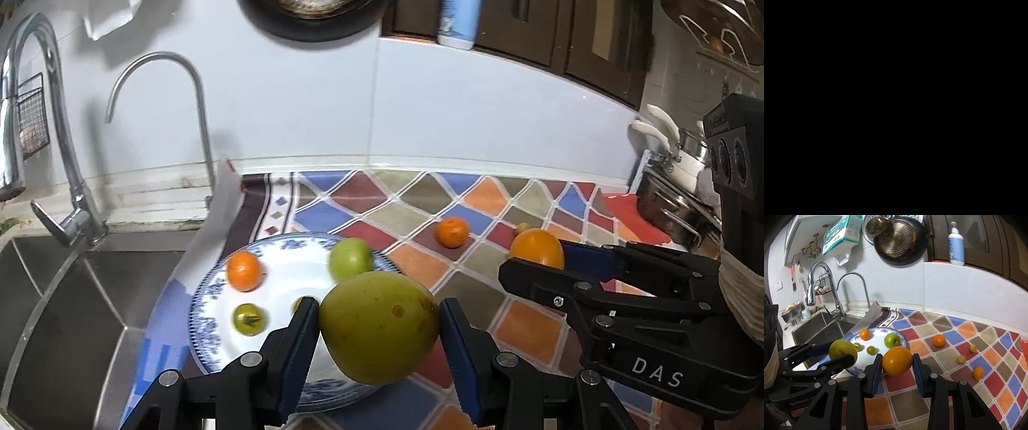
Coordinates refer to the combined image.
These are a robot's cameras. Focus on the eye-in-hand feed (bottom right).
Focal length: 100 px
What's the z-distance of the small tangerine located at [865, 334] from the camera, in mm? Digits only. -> 341
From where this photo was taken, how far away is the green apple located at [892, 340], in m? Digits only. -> 0.290
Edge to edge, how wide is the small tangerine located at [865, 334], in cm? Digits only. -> 4.0
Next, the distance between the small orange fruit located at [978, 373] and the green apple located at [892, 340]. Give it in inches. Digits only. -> 10.1
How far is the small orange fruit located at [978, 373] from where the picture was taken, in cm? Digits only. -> 17.5
